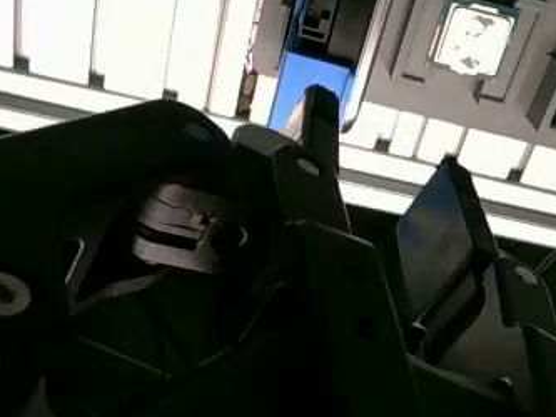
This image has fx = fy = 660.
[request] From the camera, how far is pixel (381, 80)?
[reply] Maybe 0.341 metres.
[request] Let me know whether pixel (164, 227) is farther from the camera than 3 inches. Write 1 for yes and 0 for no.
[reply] 1
